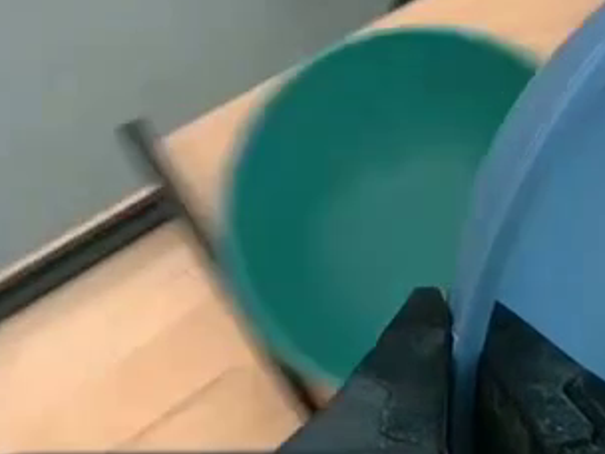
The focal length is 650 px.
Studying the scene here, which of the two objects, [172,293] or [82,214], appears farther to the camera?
[82,214]

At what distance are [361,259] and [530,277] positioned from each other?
16.1 cm

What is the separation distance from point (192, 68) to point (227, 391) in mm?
1068

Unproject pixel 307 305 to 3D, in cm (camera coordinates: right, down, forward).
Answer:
(0.3, 3.1, 25.6)

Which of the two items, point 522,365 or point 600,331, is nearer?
point 522,365

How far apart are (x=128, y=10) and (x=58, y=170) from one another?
37.8 centimetres

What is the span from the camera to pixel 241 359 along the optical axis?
47.1 centimetres

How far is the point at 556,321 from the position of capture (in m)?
0.12

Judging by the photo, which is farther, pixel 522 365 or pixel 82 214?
pixel 82 214

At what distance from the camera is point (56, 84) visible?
4.590 ft

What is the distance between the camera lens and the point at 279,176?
264mm

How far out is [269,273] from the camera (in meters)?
0.25

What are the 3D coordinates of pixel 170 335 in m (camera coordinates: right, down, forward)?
(-0.091, 0.076, 0.474)

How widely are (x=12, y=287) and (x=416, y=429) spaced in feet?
1.50

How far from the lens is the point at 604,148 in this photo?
10.8 cm

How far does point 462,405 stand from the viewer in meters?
0.09

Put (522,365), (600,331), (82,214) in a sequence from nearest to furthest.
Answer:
(522,365)
(600,331)
(82,214)

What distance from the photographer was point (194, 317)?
0.48 m

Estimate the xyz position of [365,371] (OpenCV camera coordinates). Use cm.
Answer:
(0.7, 1.6, 7.4)

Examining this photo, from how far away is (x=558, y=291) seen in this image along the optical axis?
11.7cm

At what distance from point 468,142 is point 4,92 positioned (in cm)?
132.2

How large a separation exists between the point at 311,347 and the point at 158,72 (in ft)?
4.15

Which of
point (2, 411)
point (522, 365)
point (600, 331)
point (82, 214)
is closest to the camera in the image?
point (522, 365)
